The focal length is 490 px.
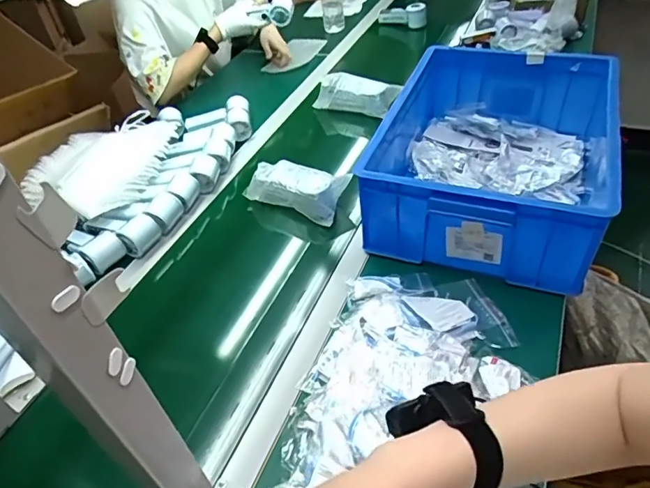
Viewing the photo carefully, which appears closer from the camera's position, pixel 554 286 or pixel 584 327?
pixel 554 286

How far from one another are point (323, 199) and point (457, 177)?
0.257 m

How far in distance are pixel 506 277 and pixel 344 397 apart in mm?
317

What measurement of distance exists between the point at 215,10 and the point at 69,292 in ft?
4.358

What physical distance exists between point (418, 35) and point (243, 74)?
0.537 metres

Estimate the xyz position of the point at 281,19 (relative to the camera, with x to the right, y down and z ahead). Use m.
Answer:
(-0.107, -0.554, 1.212)

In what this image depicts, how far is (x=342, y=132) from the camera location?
1.212 m

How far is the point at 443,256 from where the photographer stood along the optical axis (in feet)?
2.489

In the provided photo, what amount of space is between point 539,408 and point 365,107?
0.879m

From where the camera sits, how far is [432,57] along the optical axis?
93.8cm

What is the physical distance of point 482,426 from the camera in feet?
1.105

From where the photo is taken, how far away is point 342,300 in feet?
2.455

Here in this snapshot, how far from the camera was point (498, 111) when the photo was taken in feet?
3.292

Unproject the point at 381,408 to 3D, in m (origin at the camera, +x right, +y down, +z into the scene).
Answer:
(0.063, 0.184, 0.550)

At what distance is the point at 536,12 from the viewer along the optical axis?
4.187ft

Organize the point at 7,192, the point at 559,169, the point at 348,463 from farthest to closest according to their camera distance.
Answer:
the point at 559,169
the point at 348,463
the point at 7,192

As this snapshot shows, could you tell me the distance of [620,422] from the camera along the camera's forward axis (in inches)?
13.48

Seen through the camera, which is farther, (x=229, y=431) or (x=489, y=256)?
(x=489, y=256)

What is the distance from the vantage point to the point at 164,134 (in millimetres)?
1057

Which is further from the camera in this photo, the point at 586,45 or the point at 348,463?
the point at 586,45

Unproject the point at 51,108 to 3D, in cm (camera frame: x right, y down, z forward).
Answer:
(-74.4, -36.9, 133.5)

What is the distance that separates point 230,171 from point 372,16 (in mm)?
794

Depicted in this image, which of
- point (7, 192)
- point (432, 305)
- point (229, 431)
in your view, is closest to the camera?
point (7, 192)
